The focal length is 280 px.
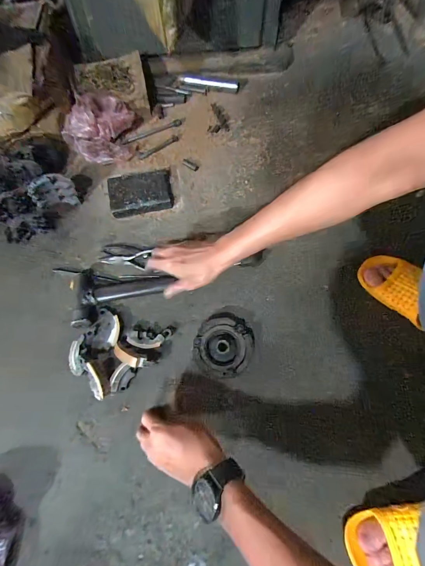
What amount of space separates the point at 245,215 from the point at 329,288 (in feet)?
0.741

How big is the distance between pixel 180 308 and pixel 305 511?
35.4cm

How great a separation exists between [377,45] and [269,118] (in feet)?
1.907

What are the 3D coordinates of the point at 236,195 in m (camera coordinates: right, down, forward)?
(0.053, -0.194, 0.611)

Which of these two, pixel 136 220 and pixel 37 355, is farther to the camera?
pixel 136 220

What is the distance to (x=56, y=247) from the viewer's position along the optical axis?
0.558 meters

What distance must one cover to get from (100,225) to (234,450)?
1.630 ft

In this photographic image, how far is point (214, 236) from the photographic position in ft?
1.884

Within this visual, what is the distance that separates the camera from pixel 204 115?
2.303 ft

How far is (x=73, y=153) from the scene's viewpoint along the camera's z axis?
2.149ft

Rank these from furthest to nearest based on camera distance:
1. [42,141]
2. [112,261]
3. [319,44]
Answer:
[319,44] > [42,141] > [112,261]

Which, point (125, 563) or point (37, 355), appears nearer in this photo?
point (125, 563)

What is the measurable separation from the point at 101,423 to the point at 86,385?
0.067 metres

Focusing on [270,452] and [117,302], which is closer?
[270,452]

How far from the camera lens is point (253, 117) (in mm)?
716

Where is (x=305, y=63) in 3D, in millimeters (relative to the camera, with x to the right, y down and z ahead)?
(294, -690, 870)

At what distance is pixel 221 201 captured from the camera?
605mm

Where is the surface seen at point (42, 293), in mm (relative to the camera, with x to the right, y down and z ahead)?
(-320, 19, 519)

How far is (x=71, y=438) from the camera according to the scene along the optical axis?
43.1cm

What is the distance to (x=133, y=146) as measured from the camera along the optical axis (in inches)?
26.38

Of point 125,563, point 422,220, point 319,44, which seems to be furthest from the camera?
point 319,44

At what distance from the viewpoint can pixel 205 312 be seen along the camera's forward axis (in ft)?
1.664

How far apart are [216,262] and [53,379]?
0.337m
